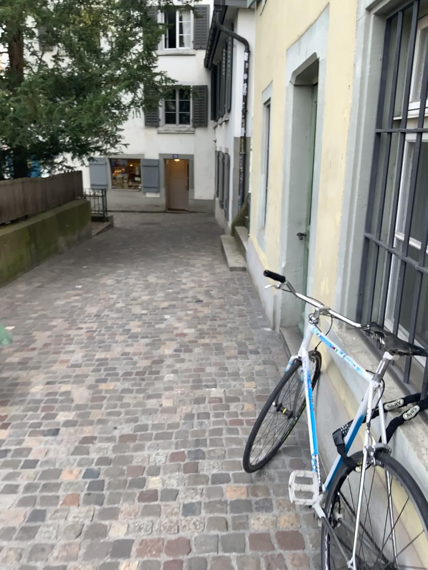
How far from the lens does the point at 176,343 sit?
4172 mm

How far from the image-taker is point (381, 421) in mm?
1572

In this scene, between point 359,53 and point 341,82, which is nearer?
point 359,53

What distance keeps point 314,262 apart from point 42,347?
263 cm

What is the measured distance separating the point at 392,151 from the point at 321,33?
1.18 m

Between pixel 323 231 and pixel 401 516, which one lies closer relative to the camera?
pixel 401 516

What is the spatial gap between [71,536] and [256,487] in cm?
84

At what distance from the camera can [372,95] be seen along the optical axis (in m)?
2.00

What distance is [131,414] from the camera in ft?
9.69

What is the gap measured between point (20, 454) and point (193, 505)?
1.06 meters

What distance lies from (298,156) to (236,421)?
2.16 m

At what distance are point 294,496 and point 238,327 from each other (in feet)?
8.52

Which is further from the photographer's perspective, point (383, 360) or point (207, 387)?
point (207, 387)

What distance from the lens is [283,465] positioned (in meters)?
2.38

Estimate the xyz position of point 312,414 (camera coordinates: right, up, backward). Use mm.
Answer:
(525, -719, -2518)

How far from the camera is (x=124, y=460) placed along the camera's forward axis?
2484 mm

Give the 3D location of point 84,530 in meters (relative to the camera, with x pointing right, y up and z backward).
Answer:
(-0.54, -1.06, -2.01)

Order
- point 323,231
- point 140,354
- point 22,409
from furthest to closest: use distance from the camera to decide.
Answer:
point 140,354
point 22,409
point 323,231

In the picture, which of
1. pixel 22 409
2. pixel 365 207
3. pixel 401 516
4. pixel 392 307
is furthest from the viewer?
pixel 22 409

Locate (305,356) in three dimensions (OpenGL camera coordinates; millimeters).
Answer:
(438, -368, -2254)

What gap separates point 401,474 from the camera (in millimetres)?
1479

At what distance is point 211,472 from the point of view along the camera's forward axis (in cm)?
237

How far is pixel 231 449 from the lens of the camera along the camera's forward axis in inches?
100
